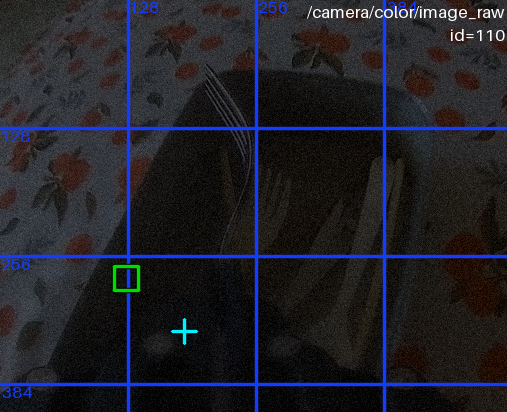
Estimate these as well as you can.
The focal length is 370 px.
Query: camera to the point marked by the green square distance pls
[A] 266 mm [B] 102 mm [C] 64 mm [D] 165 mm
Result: [D] 165 mm
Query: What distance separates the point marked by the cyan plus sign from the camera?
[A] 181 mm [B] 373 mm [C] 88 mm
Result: [C] 88 mm
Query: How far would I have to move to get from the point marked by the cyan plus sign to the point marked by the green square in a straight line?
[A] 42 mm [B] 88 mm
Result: [B] 88 mm
